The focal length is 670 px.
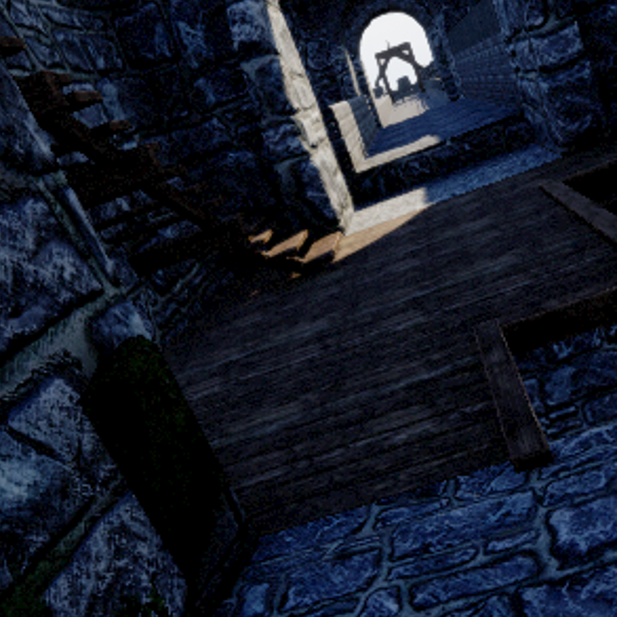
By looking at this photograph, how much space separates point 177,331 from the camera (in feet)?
22.6

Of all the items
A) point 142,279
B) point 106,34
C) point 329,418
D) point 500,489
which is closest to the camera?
point 500,489

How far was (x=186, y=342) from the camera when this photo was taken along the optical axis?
21.1ft

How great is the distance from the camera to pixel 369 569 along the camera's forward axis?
2290mm

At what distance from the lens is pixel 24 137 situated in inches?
96.2

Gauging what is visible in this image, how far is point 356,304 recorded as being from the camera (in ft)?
17.7

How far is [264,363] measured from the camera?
490 centimetres

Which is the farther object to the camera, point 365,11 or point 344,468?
point 365,11

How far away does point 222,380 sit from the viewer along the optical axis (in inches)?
194

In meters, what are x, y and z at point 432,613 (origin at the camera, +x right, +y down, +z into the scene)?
(0.38, 0.93, 1.96)

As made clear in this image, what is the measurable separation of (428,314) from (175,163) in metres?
4.80

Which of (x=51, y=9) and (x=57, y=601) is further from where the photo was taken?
(x=51, y=9)

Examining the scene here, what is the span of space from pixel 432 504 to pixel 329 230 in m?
6.07

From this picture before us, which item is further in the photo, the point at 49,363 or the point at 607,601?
the point at 49,363

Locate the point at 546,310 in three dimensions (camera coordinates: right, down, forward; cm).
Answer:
(134, 2, 362)

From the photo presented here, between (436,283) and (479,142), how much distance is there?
5.52 m

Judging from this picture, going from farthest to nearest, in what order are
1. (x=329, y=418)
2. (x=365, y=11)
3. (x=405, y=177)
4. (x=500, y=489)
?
(x=365, y=11), (x=405, y=177), (x=329, y=418), (x=500, y=489)

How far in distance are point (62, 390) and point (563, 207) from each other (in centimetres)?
470

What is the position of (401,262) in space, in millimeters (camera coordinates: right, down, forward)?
(877, -408, 6091)

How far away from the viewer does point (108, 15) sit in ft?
26.0

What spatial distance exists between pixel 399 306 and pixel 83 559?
330cm

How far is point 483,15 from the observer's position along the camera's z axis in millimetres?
10762

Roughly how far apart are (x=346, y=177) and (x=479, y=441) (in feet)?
26.1
